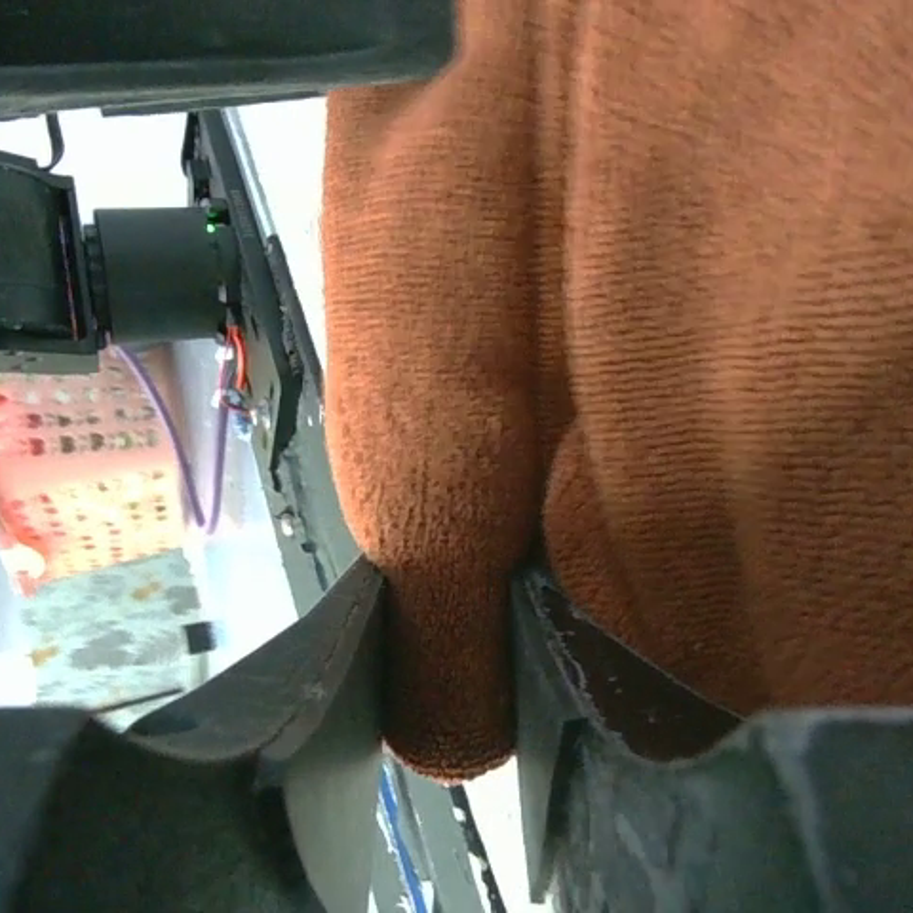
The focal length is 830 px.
what is distance of the rust-brown towel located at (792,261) to the camera
A rough figure will do. Tell me briefly. Roughly 92mm from the viewpoint.
How far to the left or right of where the gripper is pointing is the rust-brown towel? A rough figure will do. Tell me briefly. For the rust-brown towel: 39mm to the right.
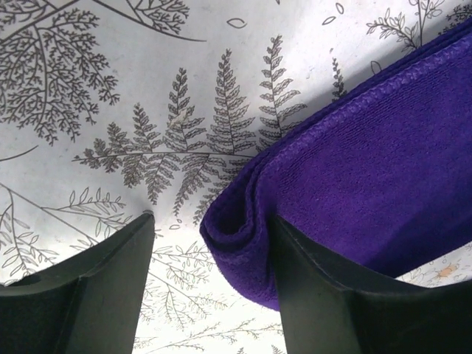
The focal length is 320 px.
what is distance of the deep purple terry towel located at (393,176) to the camera
A rough figure will do. Tell me briefly. Roughly 163mm from the viewpoint.
How far to the left or right of where the gripper is pointing is the deep purple terry towel? A rough figure will do. Tell me briefly. For the deep purple terry towel: 94mm to the right.
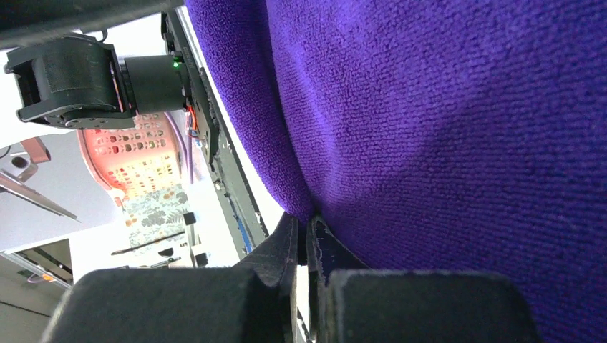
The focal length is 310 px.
what is distance of the purple towel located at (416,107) to the camera
A rough figure will do. Tell me briefly. Roughly 72mm from the viewpoint.
How far to the left or right of where the gripper is pointing is the purple towel? A rough figure will do. Tell me briefly. For the purple towel: 26mm to the right.
